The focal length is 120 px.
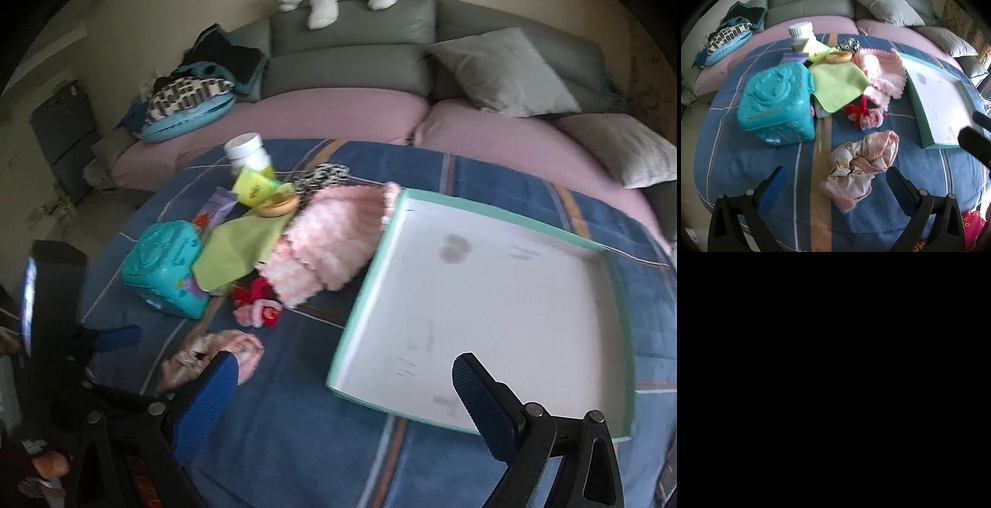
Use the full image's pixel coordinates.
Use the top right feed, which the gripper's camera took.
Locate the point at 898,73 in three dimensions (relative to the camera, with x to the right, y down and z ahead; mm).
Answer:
(125, -119, 189)

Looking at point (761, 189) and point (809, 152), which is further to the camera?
point (809, 152)

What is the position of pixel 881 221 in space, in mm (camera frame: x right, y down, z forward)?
(56, 108, 108)

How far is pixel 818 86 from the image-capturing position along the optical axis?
133 millimetres

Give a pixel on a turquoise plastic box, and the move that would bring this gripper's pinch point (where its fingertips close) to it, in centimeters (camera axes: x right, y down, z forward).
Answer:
(776, 104), offset (-4.8, -5.8, -4.3)

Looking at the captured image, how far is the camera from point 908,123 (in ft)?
0.544

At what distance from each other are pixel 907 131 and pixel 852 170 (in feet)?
0.353

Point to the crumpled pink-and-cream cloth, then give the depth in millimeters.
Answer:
(861, 167), 121 millimeters

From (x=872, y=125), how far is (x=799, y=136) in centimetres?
9.0

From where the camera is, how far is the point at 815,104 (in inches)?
5.76

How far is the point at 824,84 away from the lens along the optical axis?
13.6 centimetres

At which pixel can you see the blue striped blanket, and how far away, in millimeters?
[758, 165], 141 millimeters

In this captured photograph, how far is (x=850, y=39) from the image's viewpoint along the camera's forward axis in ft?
0.683

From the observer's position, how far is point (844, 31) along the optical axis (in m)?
0.368

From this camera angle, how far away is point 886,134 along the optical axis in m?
0.122

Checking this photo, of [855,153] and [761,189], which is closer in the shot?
[761,189]

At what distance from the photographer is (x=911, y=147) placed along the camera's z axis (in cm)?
14.9

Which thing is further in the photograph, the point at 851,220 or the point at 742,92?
the point at 742,92

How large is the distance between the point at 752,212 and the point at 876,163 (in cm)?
11.8

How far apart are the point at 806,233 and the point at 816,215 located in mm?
31
